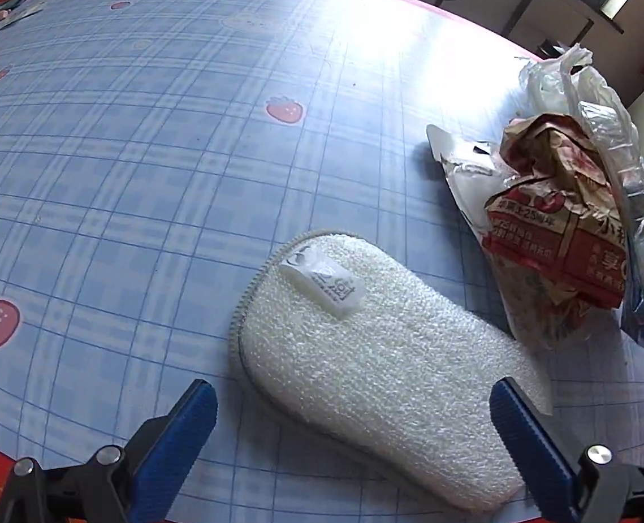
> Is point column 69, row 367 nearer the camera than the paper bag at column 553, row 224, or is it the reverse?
Point column 69, row 367
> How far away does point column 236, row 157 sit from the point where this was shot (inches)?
7in
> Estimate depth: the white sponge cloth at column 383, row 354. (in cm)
13cm
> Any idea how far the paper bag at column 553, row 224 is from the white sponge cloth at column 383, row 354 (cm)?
10cm
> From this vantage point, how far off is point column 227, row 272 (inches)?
6in
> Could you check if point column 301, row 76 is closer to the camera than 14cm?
No
